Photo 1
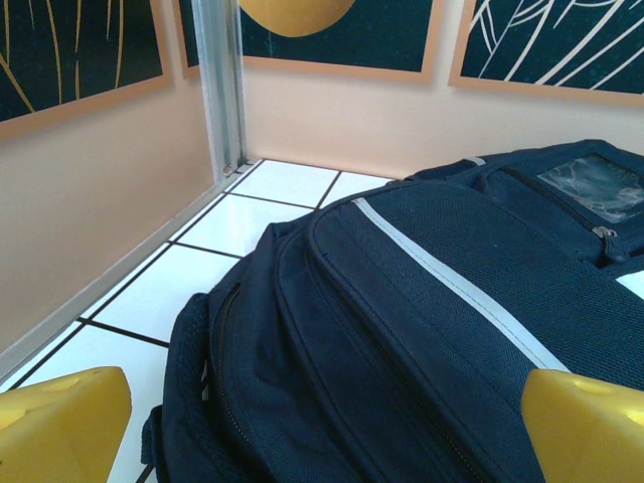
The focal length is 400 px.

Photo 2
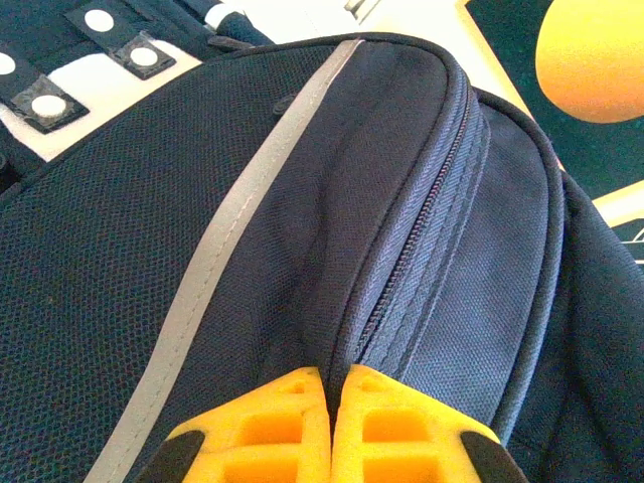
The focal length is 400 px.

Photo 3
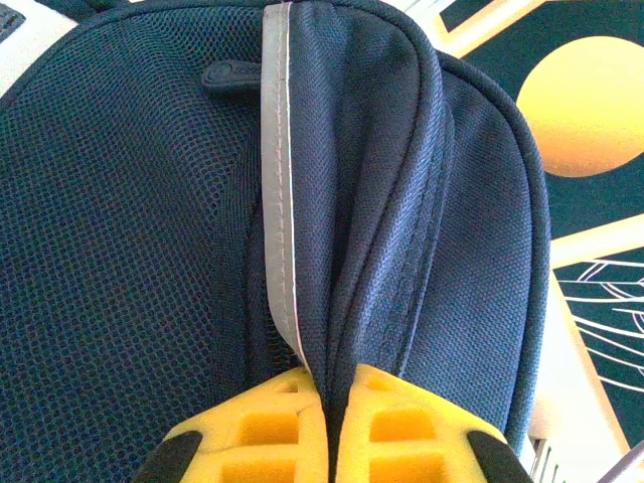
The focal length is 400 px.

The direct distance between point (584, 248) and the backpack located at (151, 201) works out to 62 cm.
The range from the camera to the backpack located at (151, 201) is 12 cm.
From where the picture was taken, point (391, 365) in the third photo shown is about 9 cm away.
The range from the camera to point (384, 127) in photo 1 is 47 cm.
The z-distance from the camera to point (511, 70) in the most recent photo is 57 cm.
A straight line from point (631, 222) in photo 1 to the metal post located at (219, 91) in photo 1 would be 42 cm long.
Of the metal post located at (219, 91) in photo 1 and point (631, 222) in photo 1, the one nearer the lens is point (631, 222) in photo 1.
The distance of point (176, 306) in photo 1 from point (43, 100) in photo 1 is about 18 cm.
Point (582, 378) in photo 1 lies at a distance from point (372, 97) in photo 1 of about 43 cm.
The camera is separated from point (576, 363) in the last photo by 61 cm.
